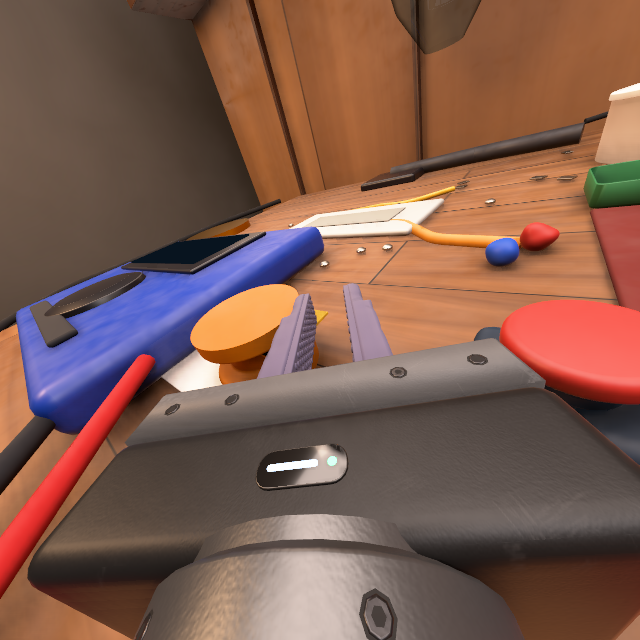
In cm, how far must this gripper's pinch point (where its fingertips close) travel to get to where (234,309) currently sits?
8.2

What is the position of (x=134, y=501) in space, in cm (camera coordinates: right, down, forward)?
(-3.9, 3.8, 5.1)

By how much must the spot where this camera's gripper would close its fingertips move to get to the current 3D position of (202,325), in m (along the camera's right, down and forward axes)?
(-0.103, 0.017, 0.010)

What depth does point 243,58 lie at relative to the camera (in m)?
1.19

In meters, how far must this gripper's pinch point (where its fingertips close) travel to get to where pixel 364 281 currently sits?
0.14

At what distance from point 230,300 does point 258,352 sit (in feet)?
0.27

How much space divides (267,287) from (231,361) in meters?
0.09

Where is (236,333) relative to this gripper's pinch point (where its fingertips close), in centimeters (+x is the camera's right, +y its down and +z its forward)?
(-6.6, 2.2, -1.6)

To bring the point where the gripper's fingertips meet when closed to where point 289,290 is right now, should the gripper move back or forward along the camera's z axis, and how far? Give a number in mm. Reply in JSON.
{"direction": "forward", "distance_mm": 20}

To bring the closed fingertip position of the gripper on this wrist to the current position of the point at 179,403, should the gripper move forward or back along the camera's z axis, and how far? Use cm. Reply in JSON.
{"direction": "back", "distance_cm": 10.6}

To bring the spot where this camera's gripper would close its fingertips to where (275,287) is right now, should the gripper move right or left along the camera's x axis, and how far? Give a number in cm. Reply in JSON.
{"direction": "left", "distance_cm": 4.8}

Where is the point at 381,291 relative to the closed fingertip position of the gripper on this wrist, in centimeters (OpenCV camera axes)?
(6.5, -2.1, 9.5)

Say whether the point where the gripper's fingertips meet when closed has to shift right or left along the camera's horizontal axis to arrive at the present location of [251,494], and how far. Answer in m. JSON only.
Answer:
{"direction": "left", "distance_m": 0.021}

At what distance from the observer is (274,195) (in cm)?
158.0

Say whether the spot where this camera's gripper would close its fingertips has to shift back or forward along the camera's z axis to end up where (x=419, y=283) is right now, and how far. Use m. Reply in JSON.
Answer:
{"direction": "forward", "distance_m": 0.087}

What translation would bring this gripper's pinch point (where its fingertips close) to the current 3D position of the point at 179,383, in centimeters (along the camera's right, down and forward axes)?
(-14.3, 7.4, 4.7)

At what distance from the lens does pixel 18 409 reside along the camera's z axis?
283mm

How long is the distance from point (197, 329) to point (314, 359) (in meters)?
0.10

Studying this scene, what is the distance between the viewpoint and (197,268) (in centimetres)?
35.4

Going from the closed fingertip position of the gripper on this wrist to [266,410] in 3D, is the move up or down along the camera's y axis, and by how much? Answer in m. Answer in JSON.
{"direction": "down", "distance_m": 0.038}
